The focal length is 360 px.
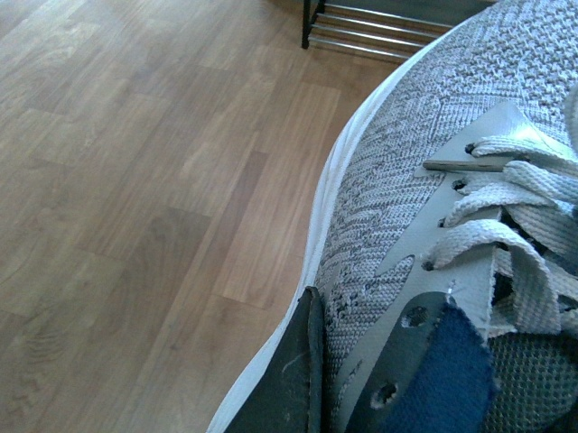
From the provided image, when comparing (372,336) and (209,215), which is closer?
(372,336)

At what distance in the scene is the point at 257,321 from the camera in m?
0.575

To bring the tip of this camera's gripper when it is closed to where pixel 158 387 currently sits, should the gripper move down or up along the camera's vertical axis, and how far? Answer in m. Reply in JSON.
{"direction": "down", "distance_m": 0.226}

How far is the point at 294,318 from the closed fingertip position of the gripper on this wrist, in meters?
0.020

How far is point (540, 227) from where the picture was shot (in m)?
0.078

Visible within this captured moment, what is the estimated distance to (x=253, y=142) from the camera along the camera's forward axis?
29.69 inches

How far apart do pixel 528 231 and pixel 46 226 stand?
0.786 m

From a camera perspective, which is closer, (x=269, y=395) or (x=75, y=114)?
(x=269, y=395)

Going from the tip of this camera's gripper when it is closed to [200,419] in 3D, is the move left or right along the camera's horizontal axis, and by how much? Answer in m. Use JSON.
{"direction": "left", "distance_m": 0.133}

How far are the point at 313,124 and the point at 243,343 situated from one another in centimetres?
46.8

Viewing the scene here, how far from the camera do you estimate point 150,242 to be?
65.6 centimetres

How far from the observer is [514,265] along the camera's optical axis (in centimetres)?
7.5

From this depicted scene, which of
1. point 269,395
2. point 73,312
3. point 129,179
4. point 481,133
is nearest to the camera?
point 269,395

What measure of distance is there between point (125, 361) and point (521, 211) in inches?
23.76

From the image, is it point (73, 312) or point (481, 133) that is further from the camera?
point (73, 312)

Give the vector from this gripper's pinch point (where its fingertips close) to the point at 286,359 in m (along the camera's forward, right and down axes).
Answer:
(-0.032, -0.009, 0.006)

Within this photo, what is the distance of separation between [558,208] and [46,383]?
0.676m

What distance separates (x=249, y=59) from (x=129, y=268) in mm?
575

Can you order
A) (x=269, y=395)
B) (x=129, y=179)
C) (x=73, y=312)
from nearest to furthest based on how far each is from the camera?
(x=269, y=395) → (x=73, y=312) → (x=129, y=179)

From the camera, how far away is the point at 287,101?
0.811m

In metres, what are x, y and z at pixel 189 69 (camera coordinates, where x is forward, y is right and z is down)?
(0.883, -0.245, -0.375)

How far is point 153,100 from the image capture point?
840 mm

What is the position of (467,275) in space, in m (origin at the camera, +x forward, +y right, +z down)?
(0.072, 0.036, 0.011)

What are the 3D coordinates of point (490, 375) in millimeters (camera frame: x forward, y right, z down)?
(64, 36, 28)

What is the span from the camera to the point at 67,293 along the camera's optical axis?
0.606 metres

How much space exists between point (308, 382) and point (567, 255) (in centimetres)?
6.3

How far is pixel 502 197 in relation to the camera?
7.9 cm
